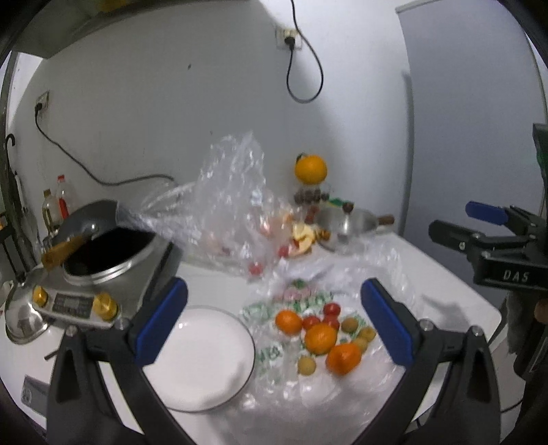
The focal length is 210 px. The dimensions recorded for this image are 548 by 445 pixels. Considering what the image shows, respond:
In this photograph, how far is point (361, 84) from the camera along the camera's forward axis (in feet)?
2.076

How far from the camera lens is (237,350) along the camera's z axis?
0.814 feet

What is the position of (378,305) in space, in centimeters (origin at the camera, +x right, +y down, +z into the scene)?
(5.2, 4.1, 8.8)

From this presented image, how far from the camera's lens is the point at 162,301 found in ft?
0.276

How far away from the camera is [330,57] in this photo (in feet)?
1.875

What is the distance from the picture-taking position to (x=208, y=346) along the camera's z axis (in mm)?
256

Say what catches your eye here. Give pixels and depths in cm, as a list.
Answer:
- counter (427, 274): 36.2 cm
- mandarins (320, 337): 23.6 cm

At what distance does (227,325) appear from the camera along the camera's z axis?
0.278 metres

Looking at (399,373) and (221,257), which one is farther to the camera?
(221,257)

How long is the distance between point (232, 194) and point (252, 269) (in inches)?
6.05

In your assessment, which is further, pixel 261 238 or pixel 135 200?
pixel 135 200

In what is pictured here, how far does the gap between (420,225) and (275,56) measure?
750 mm

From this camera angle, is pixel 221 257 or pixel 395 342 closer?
pixel 395 342

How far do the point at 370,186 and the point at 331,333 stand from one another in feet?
2.360

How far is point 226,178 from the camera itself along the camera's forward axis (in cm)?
37.7

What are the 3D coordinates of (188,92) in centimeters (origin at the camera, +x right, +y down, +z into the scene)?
(-26.1, -39.6, 52.3)

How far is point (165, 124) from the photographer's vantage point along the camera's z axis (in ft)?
1.773

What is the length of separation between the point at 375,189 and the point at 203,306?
2.627 feet
